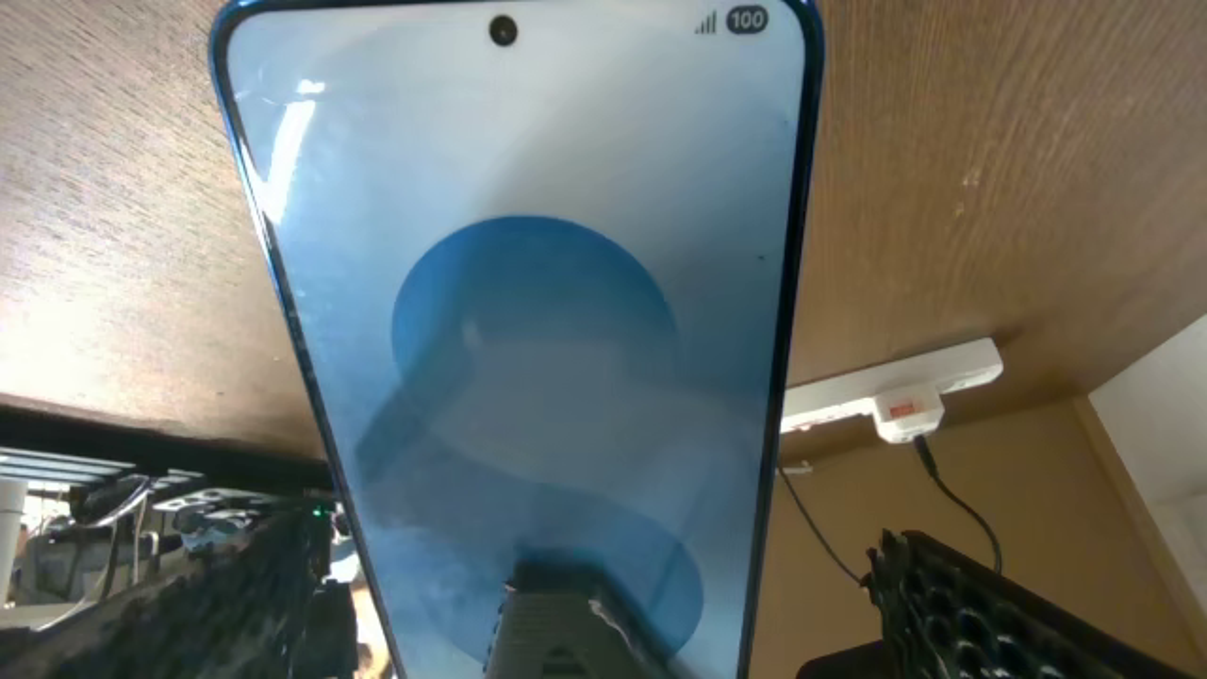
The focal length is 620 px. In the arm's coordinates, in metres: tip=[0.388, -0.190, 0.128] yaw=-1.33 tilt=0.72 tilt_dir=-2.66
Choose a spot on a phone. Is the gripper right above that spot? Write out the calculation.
Phone: pixel (472, 266)
Where the gripper would land: (580, 462)
Gap right in the picture ≈ -0.010 m
Gap up in the picture ≈ 0.026 m
Picture right, in the arm's axes = (cos(yaw), sin(yaw)) = (cos(-1.33), sin(-1.33)) = (0.238, -0.971)
Picture up, in the arm's axes = (-sin(yaw), cos(yaw)) = (0.971, 0.238)
Move = gap right · picture right + gap up · picture up = -0.010 · (0.238, -0.971) + 0.026 · (0.971, 0.238) = (0.023, 0.016) m
New position = tip + move = (0.388, -0.190) + (0.023, 0.016) = (0.411, -0.174) m
Length of the move = √(0.023² + 0.016²) = 0.028 m
Lined up (within 0.02 m)? 0.028 ≥ 0.02, so no
